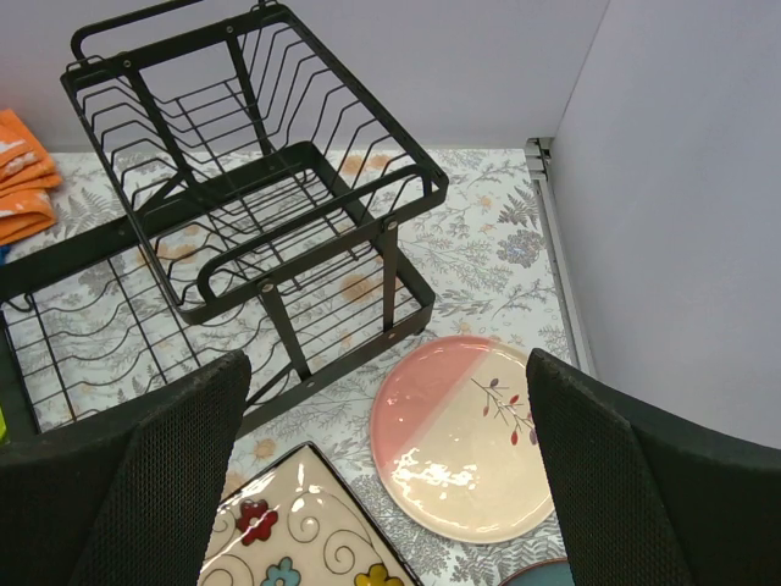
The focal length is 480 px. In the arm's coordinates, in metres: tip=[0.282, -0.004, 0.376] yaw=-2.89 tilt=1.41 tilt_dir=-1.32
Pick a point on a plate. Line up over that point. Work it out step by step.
Plate: at (457, 454)
Going straight down, the gripper lands at: (385, 512)
Offset right in the image ≈ 0.071 m
Offset up in the image ≈ 0.053 m
Image right, in the arm's axes = (cos(yaw), sin(yaw)) = (cos(-2.89), sin(-2.89)) = (-0.969, -0.249)
Image up, in the arm's axes = (-sin(yaw), cos(yaw)) = (0.249, -0.969)
Move = offset right · image right + offset up · image up = 0.071 · (-0.969, -0.249) + 0.053 · (0.249, -0.969) = (-0.056, -0.069) m
Target = tip + move = (0.282, -0.004) + (-0.056, -0.069) = (0.226, -0.073) m
Length of the move = √((-0.056)² + (-0.069)²) = 0.089 m
Lined up to begin with (within 0.02 m)? 0.089 ≥ 0.02, so no
